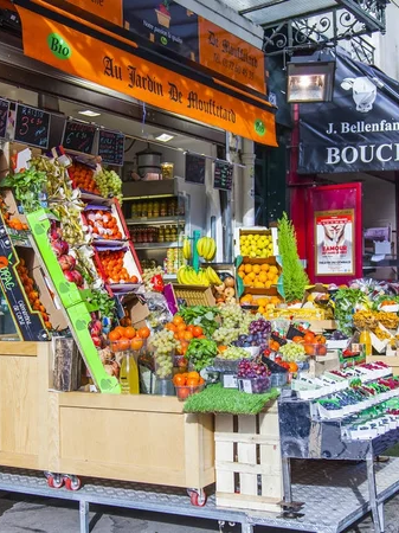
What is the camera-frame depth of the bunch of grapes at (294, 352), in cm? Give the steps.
Edge pixels: (279, 352), (305, 352)
True size across the view ≈ 18.6 cm
Size in pixels = 305 - 279 = 26 px
Focal length ≈ 800 px
Depth = focal length × true size / size in pixels = 800 × 18.6 / 26 = 572.3 cm
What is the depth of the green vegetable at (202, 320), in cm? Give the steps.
Edge pixels: (177, 315), (219, 315)
True size across the view ≈ 33.3 cm
Size in pixels = 219 - 177 = 42 px
Depth = focal length × true size / size in pixels = 800 × 33.3 / 42 = 634.3 cm
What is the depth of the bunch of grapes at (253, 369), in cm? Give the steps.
Edge pixels: (237, 371), (270, 371)
True size across the view ≈ 20.4 cm
Size in pixels = 270 - 237 = 33 px
Depth = focal length × true size / size in pixels = 800 × 20.4 / 33 = 494.5 cm
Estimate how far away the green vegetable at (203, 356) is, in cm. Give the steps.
Edge pixels: (199, 338), (199, 371)
True size across the view ≈ 22.0 cm
Size in pixels = 371 - 338 = 33 px
Depth = focal length × true size / size in pixels = 800 × 22.0 / 33 = 533.3 cm
